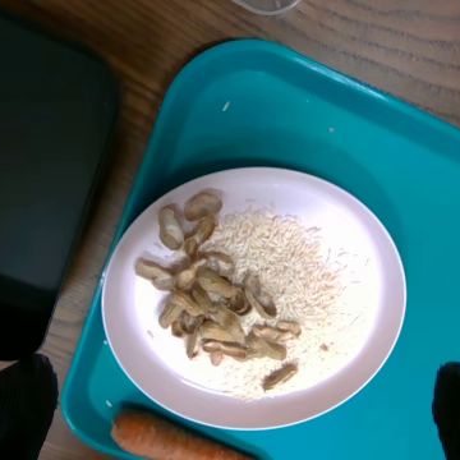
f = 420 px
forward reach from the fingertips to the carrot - 13 centimetres
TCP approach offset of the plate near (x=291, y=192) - 16 centimetres
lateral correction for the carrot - left
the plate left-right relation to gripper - right
